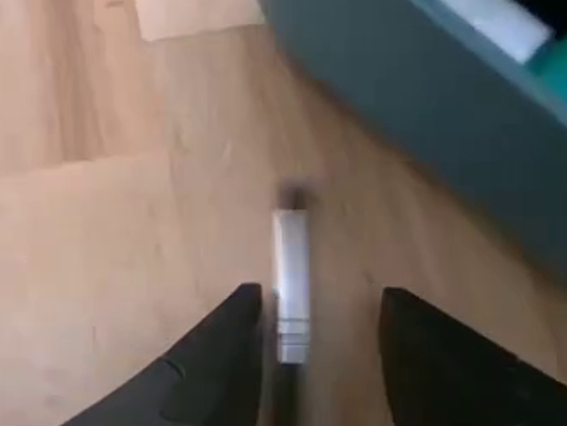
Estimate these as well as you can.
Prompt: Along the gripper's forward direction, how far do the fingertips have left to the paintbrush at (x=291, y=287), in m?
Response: 0.007 metres

